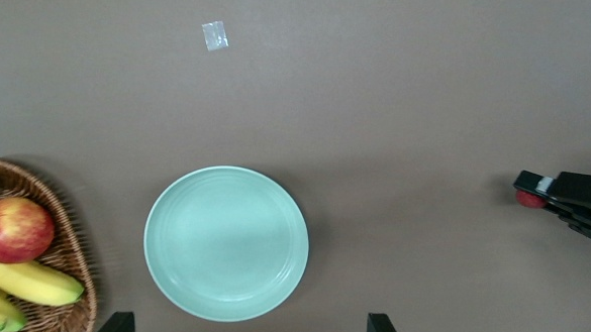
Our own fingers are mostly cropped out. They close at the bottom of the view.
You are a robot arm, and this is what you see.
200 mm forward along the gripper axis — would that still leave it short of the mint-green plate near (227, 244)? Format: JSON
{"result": true}
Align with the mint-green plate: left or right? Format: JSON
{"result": "left"}
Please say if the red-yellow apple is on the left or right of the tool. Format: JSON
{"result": "left"}
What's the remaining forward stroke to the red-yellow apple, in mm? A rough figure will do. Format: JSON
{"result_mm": 251}
